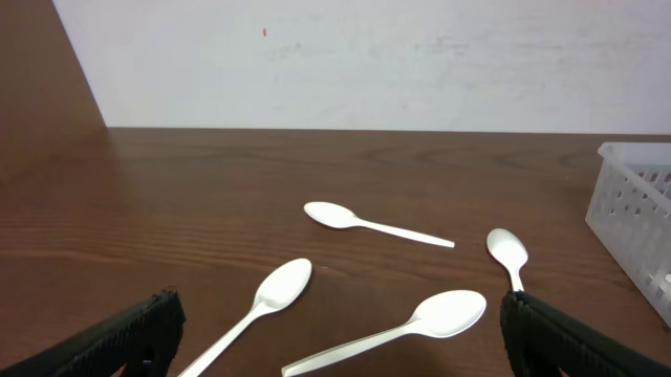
Where would you grab the white basket at <627, 219>, its left or right side, to pull it in toward the middle of the image? Return JSON.
=> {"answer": "left"}
If the wrist turned the camera toward the white basket at <627, 219>, would it be turning right or left? Return JSON.
=> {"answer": "right"}
